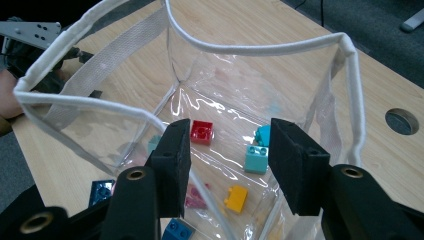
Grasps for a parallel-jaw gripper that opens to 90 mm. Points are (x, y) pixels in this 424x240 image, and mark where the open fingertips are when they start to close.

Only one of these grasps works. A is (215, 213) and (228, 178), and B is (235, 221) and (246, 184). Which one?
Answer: B

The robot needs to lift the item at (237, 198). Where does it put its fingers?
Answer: [[219, 193], [250, 206]]

